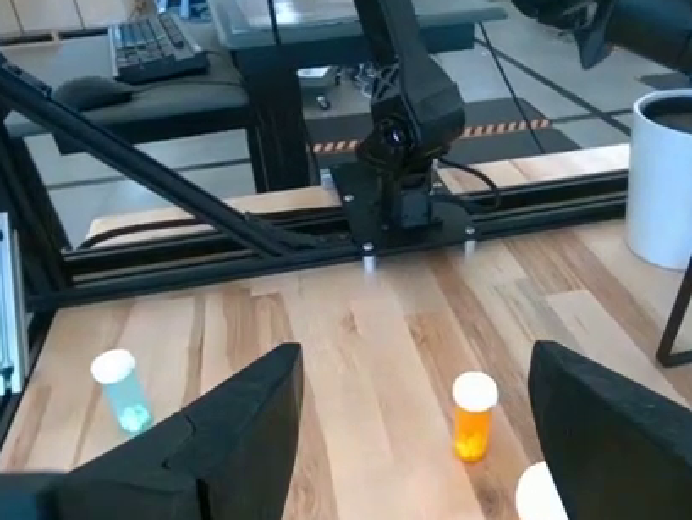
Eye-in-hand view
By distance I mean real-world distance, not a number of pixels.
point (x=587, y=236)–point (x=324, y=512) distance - 40.8 cm
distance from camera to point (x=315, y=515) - 33.9 cm
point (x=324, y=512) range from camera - 34.0 cm
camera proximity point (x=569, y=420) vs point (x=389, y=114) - Point (x=569, y=420)
